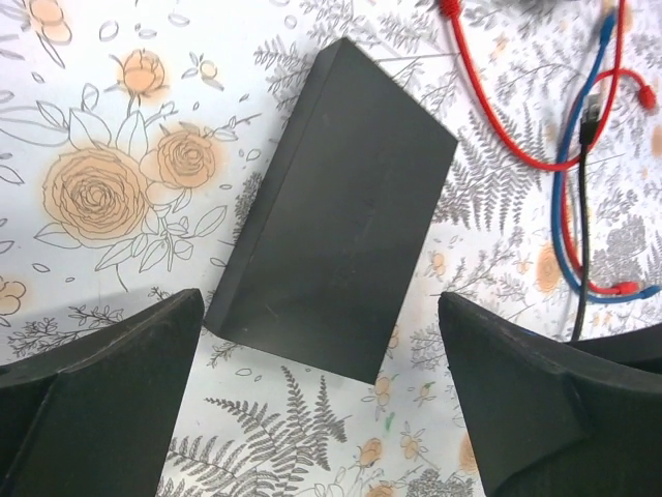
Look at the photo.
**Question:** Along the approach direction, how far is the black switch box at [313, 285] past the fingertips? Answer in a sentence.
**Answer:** Along the tool axis, the black switch box at [313, 285] sits beyond the tool tip by 3.5 cm.

